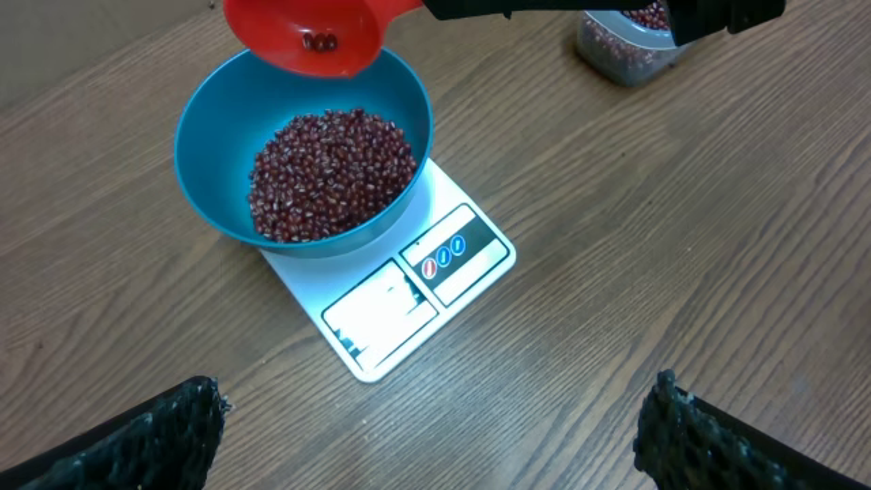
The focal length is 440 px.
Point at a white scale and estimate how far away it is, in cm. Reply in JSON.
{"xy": [379, 294], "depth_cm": 32.6}
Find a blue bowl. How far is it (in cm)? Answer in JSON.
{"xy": [252, 95], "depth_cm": 33.0}
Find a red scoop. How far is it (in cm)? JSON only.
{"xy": [270, 22], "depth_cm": 19.6}
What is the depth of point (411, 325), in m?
0.320
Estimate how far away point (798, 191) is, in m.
0.376
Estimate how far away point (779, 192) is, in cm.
37.6
